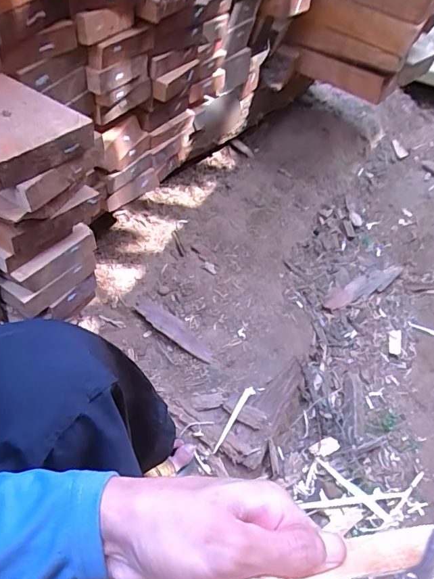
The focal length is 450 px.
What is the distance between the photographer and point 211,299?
3.314ft

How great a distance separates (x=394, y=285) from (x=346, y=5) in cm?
67.1

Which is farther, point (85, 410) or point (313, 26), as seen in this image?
point (313, 26)

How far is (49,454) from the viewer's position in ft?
0.906

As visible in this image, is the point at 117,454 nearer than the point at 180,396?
Yes

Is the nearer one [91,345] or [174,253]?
[91,345]

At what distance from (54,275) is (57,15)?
30.4 cm

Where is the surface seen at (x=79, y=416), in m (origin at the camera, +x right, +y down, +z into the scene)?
(-0.091, 0.084, 0.286)

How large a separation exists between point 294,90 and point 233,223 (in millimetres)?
539

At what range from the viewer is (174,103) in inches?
32.81

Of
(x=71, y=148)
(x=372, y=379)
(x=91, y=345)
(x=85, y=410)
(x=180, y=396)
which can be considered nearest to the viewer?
(x=85, y=410)

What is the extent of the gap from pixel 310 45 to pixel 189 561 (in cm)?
125.1

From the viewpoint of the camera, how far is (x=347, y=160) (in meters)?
1.455

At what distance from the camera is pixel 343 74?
122.9cm

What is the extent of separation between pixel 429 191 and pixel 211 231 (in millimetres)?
776

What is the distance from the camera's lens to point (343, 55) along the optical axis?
1.212 m

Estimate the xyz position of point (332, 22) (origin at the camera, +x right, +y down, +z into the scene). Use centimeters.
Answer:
(26.7, -62.8, 117.5)

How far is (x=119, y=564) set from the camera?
0.222 metres

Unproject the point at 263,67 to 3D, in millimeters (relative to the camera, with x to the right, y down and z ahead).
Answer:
(105, -526, 1161)

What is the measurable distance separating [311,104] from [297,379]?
3.191ft

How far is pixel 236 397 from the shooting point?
84.2 cm

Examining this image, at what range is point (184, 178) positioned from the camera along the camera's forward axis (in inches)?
47.77

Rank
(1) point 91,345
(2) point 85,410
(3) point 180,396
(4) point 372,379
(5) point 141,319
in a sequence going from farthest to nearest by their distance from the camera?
(4) point 372,379 → (5) point 141,319 → (3) point 180,396 → (1) point 91,345 → (2) point 85,410
